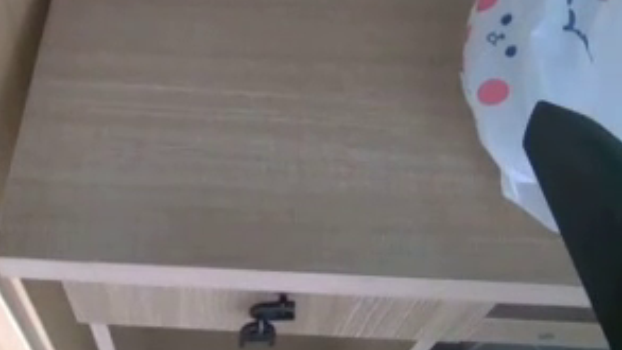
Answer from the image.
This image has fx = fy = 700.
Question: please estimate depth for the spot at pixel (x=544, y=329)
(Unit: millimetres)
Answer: I'd say 551 mm.

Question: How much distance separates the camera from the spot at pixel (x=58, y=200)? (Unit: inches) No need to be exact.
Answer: Its depth is about 16 in.

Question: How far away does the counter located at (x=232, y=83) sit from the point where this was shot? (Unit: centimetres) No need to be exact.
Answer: Close to 47 cm.

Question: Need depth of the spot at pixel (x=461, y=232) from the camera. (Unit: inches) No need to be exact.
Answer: Around 17 in.

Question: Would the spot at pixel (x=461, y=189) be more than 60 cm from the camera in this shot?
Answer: No.

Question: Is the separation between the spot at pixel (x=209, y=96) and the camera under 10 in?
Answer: No.

